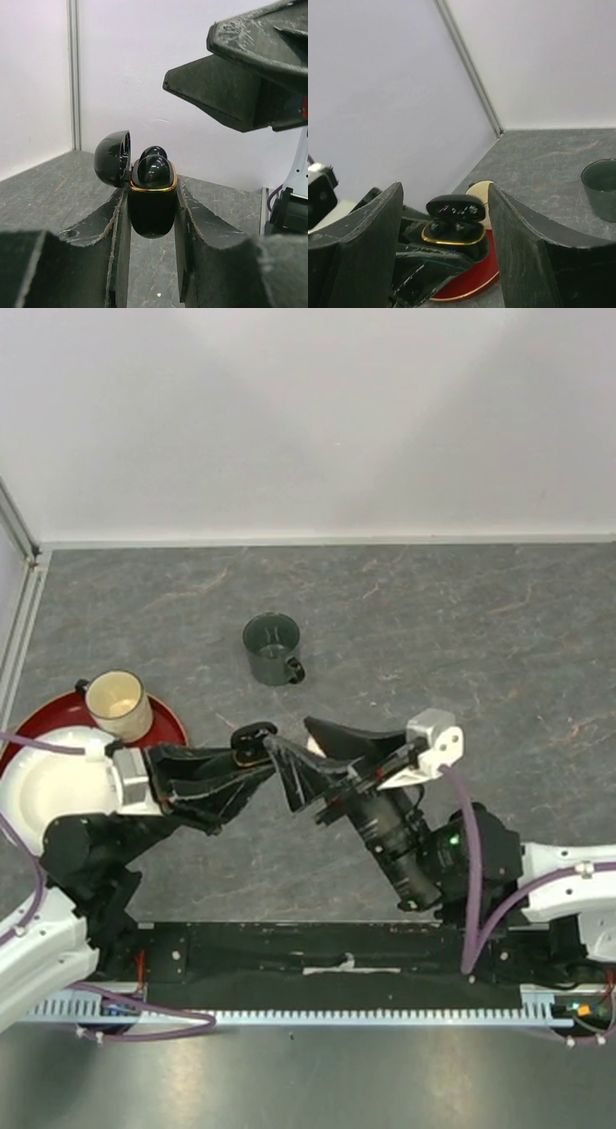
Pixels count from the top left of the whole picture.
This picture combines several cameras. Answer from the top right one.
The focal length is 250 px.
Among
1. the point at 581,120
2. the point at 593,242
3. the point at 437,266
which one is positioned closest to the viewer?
the point at 593,242

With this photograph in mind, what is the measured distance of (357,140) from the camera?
26.16 inches

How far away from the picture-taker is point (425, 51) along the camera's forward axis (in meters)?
0.795

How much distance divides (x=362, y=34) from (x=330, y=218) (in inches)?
23.28

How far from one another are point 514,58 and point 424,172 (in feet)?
1.517

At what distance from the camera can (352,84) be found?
0.647 meters

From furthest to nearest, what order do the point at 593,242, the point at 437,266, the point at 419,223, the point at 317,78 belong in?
the point at 317,78, the point at 419,223, the point at 437,266, the point at 593,242

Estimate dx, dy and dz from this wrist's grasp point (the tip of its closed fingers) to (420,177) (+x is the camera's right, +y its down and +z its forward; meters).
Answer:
(-0.125, 0.057, 0.660)

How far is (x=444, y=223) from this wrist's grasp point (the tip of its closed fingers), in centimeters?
6.7

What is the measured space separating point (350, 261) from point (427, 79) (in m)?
0.790

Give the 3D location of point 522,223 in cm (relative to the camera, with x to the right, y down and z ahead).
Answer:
(2.1, 2.4, 8.8)

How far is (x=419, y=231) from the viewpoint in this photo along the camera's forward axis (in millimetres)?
227

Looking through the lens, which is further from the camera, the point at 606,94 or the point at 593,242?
the point at 606,94

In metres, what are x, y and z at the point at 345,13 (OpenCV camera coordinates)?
(-0.300, -0.360, 0.622)

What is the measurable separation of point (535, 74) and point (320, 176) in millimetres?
720

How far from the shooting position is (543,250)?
66 mm

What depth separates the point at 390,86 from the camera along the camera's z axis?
28.34 inches

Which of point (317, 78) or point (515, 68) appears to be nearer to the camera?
point (317, 78)

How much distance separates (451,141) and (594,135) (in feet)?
1.446

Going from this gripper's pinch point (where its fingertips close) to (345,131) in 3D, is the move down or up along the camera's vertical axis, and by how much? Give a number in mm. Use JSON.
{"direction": "up", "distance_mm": 81}

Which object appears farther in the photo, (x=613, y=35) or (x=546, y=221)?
(x=613, y=35)

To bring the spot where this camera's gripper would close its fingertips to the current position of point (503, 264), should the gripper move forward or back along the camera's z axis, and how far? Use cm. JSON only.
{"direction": "back", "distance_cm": 3.9}

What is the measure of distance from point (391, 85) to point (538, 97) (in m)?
0.471

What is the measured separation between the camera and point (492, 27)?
0.773m

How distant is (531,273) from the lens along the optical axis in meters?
0.075

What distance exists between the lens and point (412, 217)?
23.7 cm

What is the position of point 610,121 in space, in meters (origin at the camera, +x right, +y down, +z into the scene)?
(0.420, -0.092, 0.728)
